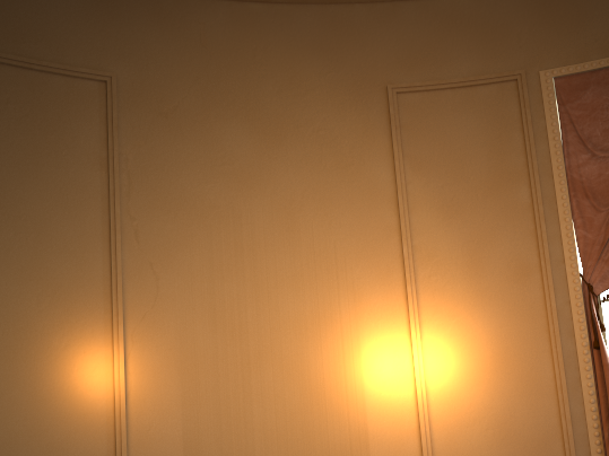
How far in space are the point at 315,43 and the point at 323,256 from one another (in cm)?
114

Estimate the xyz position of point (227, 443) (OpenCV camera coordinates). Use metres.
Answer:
(-0.35, 0.96, 4.46)

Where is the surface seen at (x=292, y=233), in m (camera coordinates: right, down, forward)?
(-0.06, 0.03, 4.88)

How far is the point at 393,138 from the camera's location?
5.05 meters

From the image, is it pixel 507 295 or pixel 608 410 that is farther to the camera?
pixel 507 295

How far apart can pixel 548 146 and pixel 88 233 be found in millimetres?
2233

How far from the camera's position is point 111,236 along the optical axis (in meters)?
4.63

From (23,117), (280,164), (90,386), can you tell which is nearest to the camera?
(90,386)

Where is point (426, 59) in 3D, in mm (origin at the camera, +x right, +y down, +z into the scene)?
(627, -856, 5221)

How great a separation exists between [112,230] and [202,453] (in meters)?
1.09

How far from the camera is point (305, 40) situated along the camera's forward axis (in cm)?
526

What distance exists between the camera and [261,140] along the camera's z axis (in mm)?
5033

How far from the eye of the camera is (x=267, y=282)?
188 inches

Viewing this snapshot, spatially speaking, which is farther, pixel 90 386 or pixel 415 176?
pixel 415 176

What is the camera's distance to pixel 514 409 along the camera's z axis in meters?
4.55

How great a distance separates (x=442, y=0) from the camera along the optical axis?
5326 millimetres

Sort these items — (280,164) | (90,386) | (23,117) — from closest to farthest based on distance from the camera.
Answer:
(90,386), (23,117), (280,164)

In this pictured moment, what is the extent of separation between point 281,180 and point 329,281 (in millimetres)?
560

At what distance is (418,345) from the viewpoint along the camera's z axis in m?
4.69

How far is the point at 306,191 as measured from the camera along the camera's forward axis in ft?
16.3

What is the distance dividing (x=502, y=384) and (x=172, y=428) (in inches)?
60.2

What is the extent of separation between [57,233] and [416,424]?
1829 millimetres
